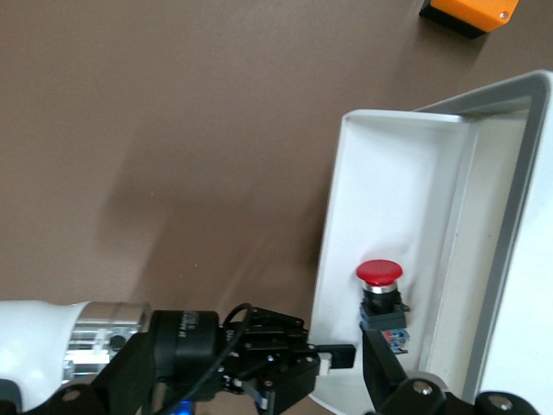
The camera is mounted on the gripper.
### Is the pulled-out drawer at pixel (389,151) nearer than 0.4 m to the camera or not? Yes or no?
yes

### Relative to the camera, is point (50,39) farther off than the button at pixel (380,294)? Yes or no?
yes

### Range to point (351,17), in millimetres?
424 mm

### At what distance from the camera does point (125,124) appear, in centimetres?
44.5 cm

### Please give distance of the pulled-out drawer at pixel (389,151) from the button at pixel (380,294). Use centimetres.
11.7 cm

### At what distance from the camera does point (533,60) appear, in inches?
17.0 in

